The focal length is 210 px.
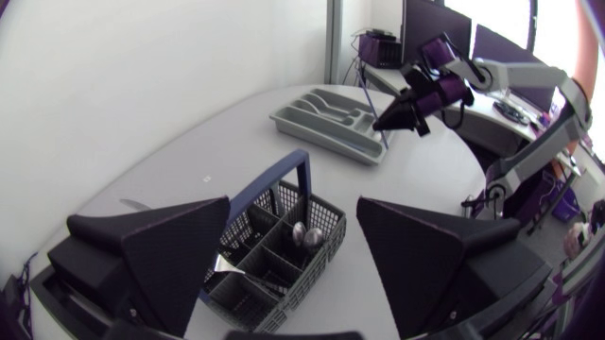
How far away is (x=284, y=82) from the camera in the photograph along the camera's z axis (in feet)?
3.591

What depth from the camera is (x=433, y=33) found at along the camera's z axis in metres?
0.947

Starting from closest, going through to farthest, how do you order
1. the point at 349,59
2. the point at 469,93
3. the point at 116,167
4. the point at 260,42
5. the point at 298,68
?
1. the point at 469,93
2. the point at 116,167
3. the point at 260,42
4. the point at 298,68
5. the point at 349,59

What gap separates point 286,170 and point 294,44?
3.263ft

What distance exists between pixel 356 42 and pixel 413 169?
1312 millimetres

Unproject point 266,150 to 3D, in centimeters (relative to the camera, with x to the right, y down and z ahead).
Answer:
(-7.9, -1.0, 61.0)

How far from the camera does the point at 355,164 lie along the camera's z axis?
555mm

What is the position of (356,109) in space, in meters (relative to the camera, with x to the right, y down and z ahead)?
(0.217, -0.155, 0.703)

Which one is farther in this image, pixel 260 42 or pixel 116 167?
pixel 260 42

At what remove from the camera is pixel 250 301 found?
29.2cm

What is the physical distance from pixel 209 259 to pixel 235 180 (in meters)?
0.453

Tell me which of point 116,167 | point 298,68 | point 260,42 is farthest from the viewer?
point 298,68

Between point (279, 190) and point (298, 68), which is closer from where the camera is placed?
point (279, 190)

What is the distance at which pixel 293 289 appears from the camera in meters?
0.216

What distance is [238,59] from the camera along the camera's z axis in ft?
2.600

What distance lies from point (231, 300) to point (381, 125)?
395mm

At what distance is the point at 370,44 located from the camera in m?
1.207

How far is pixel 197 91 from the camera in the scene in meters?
0.695

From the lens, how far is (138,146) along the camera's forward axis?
56.9 cm

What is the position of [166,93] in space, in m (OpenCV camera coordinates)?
(-0.415, -0.200, 0.594)

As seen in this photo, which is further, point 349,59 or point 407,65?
point 349,59

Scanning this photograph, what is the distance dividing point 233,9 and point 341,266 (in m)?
0.878

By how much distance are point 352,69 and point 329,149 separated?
1.223m
